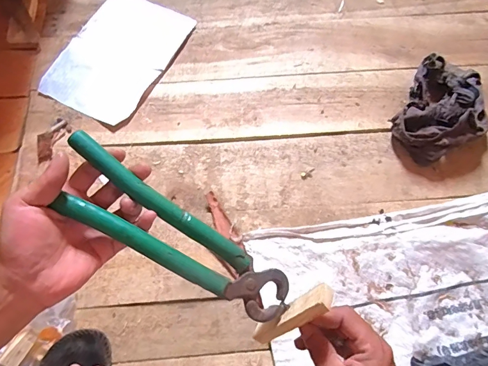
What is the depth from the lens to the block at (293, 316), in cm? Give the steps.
Opposite edges: (256, 341), (332, 290)
Actual size parallel to the image plane ≈ 8.4 cm
Size in the image = √((332 - 256)² + (341 - 290)²) = 92 px
Focal length ≈ 380 px
Depth = focal length × actual size / size in the image = 380 × 8.4 / 92 = 34.7 cm
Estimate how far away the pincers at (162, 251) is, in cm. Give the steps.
Opposite edges: (68, 143), (285, 297)
Actual size parallel to the image plane ≈ 24.5 cm
Size in the image = √((285 - 68)² + (297 - 143)²) = 266 px
Depth = focal length × actual size / size in the image = 380 × 24.5 / 266 = 35.0 cm
